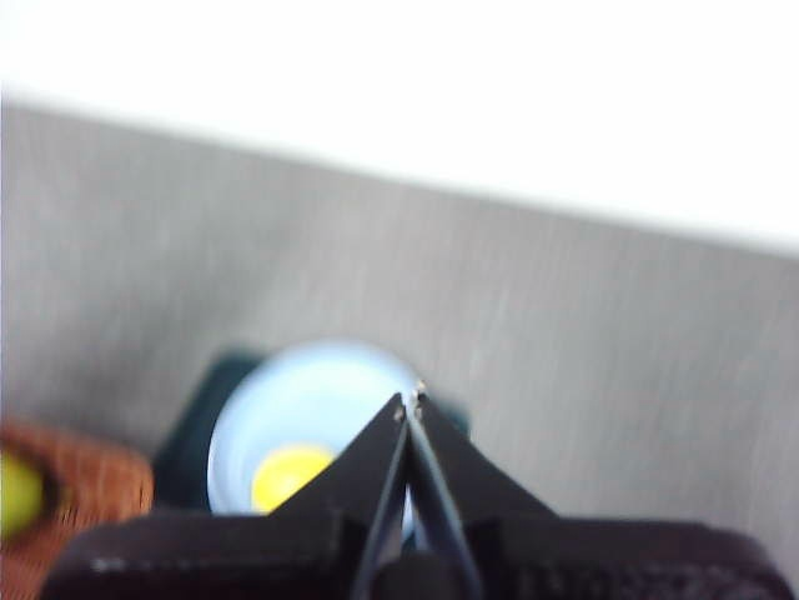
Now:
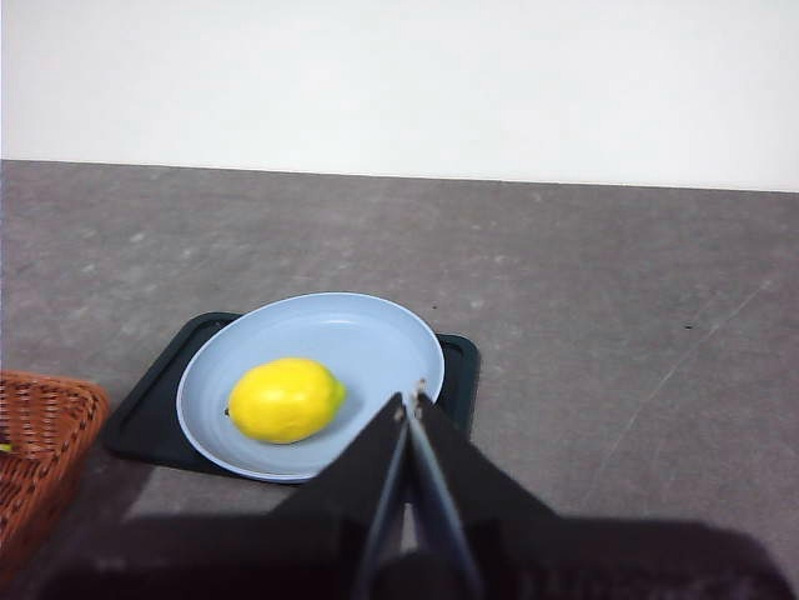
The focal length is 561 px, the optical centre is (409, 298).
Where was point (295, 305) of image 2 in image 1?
[308, 364]
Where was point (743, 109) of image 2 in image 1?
[769, 173]
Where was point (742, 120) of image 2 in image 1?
[765, 183]
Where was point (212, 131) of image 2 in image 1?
[229, 111]
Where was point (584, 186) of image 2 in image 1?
[598, 216]
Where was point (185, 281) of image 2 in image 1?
[204, 304]
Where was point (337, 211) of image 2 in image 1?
[352, 224]
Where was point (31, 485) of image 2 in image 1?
hidden
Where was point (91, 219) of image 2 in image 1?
[110, 207]
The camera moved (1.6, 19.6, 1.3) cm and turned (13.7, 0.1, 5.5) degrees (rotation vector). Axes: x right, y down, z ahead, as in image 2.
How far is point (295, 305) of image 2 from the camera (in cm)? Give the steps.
In image 1: (308, 364)
Lens distortion: small
With the camera's turn undone = (308, 364) rotated by (-13.7, -0.1, -5.5) degrees = (315, 517)
Parallax in y = 517 - 305 = 212 px
Pixels from centre = 517 - 298 = 219 px
Depth = (focal length * move down - pixels from centre * move ahead) / parallax = (561 * 19.6 - 219 * 1.3) / 212 = (10995.6 - 284.7) / 212 = 10710.9 / 212 = 50.5 cm
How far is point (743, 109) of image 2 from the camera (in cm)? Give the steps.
In image 1: (769, 173)
Lens distortion: small
With the camera's turn undone = (769, 173) rotated by (-13.7, -0.1, -5.5) degrees = (750, 276)
Parallax in y = 276 - 109 = 167 px
Pixels from centre = 276 - 298 = -22 px
Depth = (focal length * move down - pixels from centre * move ahead) / parallax = (561 * 19.6 - (-22) * 1.3) / 167 = (10995.6 - (-28.6)) / 167 = 11024.2 / 167 = 66.0 cm
